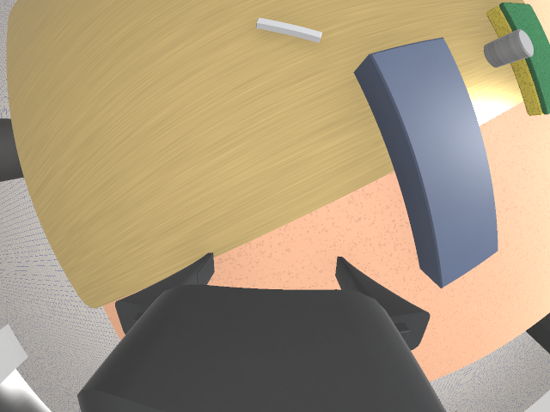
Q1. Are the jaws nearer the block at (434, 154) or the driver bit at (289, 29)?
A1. The block

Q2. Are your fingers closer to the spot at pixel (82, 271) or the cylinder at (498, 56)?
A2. The spot at pixel (82, 271)

